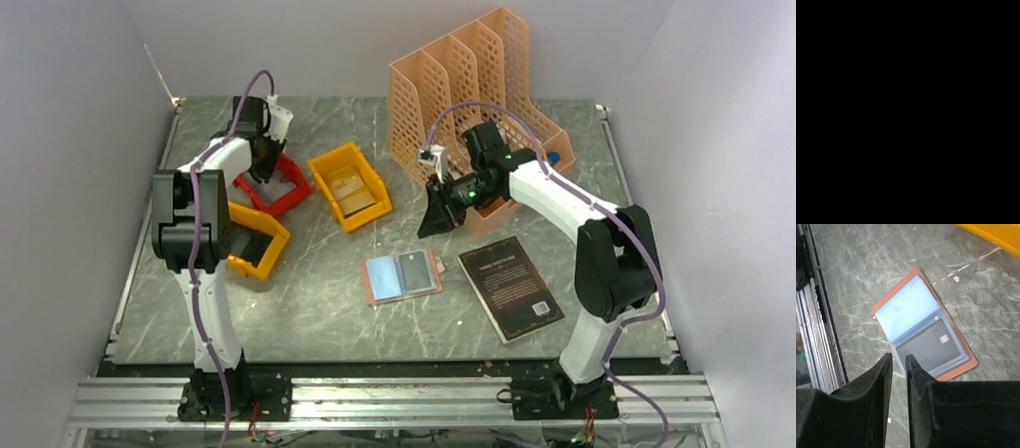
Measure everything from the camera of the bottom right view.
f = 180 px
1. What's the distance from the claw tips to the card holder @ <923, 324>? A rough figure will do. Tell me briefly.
11 centimeters.
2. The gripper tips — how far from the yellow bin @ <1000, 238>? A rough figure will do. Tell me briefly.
Around 15 centimeters to the yellow bin @ <1000, 238>.
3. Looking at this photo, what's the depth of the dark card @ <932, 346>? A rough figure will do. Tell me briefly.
Roughly 25 centimeters from the viewpoint.
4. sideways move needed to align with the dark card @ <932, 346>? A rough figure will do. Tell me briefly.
It's 4 centimeters to the right.
